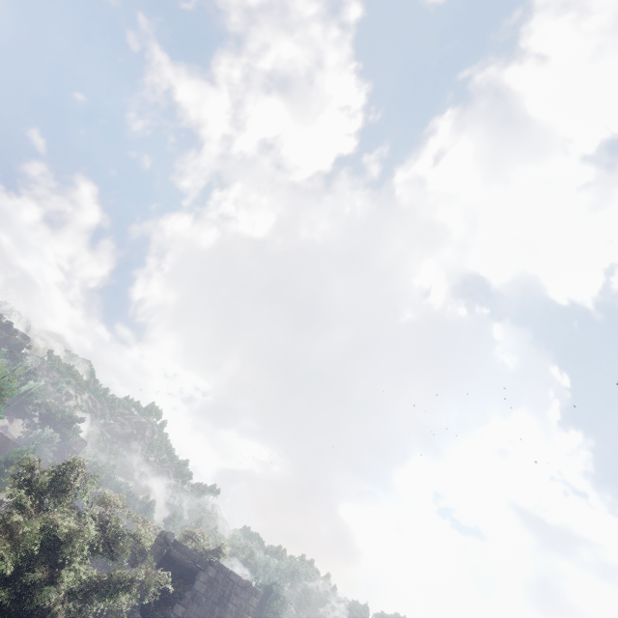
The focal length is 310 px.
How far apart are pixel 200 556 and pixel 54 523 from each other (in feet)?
60.7

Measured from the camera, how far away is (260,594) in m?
19.5

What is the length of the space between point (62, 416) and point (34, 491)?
84.7 m

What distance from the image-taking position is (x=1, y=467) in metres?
30.0

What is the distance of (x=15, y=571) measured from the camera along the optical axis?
31.1ft

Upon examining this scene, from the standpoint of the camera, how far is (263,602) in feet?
124

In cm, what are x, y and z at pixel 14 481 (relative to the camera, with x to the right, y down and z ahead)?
(-1145, 671, 1203)

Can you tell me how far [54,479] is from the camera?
37.8 feet

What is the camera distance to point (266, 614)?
38375mm

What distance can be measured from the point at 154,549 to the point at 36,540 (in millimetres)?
17255

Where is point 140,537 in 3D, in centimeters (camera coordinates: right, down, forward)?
(-691, 937, 1267)

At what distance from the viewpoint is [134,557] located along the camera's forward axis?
22891mm

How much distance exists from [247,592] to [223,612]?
5.38 ft

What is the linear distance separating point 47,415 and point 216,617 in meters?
74.9

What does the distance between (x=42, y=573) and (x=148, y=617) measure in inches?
692

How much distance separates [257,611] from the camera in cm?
3672

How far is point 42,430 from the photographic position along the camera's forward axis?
61.2 metres

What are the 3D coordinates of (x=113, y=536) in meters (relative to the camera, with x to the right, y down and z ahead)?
(-7.73, 8.99, 12.21)
